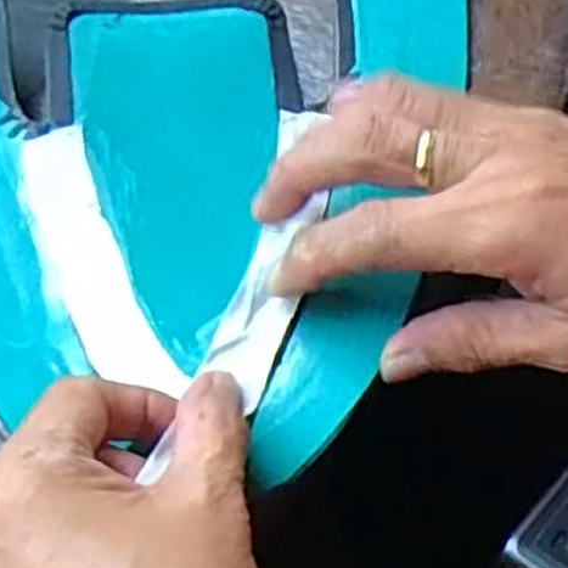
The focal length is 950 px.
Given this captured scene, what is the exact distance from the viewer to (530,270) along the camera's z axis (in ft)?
0.853

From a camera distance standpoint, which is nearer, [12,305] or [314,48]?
[12,305]

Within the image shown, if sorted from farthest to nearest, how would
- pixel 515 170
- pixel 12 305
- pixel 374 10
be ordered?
pixel 374 10 > pixel 12 305 > pixel 515 170

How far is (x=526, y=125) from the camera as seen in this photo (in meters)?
0.279

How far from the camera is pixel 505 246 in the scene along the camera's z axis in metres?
0.258

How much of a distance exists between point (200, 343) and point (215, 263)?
3.1 cm

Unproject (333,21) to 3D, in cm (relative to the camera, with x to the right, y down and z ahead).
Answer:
(1.9, -10.0, 37.0)

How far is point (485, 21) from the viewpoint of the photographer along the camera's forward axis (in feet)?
1.196

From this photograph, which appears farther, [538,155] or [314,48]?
[314,48]

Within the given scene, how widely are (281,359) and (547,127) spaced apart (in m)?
0.108

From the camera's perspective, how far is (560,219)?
10.09 inches

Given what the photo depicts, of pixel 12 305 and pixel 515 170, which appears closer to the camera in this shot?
pixel 515 170

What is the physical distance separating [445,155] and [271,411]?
94mm

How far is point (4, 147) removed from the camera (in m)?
0.344

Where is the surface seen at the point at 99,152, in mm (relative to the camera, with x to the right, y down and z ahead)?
(-63, -45, 336)

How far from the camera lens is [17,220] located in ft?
1.105

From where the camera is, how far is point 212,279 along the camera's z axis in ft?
1.052

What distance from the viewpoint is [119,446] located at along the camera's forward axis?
277 millimetres

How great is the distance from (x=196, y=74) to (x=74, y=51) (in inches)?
1.68

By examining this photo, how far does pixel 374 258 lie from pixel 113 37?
140 millimetres

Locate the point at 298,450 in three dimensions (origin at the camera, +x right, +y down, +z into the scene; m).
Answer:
(0.004, 0.050, 0.285)

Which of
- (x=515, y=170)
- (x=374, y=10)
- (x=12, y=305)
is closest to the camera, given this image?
(x=515, y=170)

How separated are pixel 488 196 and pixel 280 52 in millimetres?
126
